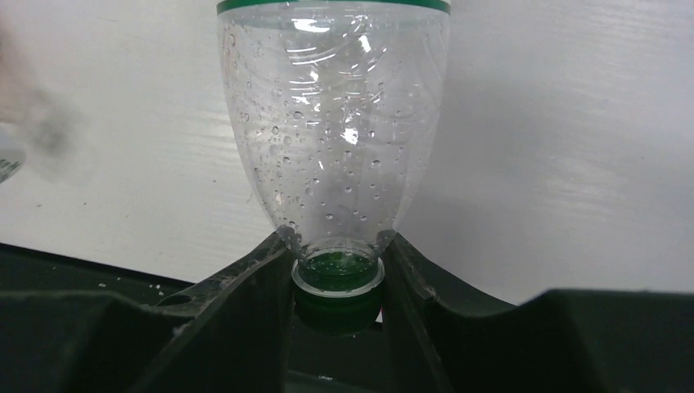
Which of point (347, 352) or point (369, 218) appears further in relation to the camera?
point (347, 352)

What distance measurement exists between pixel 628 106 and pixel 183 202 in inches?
7.98

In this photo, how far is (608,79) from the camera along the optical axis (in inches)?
5.33

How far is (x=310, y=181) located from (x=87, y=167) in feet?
0.470

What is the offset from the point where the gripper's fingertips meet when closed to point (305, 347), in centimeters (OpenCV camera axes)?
(-2.0, 7.0, 5.4)

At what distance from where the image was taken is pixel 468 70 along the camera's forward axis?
0.141 m

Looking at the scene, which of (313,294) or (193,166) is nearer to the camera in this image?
(313,294)

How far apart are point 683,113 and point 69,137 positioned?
0.898ft

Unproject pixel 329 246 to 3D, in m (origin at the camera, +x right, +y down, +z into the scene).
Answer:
(-0.005, 0.017, 0.115)

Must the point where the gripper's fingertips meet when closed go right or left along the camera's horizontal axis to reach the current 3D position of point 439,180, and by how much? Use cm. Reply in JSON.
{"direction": "right", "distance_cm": 4.5}

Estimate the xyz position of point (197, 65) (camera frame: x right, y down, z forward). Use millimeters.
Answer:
(-65, -57, 155)

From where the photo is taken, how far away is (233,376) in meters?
0.063

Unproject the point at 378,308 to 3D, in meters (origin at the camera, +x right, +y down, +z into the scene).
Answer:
(0.011, 0.037, 0.114)

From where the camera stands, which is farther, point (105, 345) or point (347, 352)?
point (347, 352)

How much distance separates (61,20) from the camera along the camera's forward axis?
0.511 feet

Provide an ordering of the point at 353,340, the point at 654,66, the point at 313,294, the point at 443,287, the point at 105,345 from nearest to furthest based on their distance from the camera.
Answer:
the point at 105,345 → the point at 443,287 → the point at 313,294 → the point at 654,66 → the point at 353,340

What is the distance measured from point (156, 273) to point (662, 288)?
0.843 feet

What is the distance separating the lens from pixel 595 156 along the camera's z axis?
0.146 m

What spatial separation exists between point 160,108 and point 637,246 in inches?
8.94

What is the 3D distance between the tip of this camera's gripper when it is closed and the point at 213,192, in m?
0.071

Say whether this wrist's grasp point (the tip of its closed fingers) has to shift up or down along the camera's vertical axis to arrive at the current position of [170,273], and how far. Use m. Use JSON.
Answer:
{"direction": "down", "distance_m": 0.026}

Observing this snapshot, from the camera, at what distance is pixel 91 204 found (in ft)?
0.618

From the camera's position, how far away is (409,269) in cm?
9.7

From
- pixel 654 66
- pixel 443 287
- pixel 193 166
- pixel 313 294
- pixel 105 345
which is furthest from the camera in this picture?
pixel 193 166

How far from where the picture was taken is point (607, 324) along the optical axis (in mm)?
32

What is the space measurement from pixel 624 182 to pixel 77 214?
26.9 cm

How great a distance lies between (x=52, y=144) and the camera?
179 millimetres
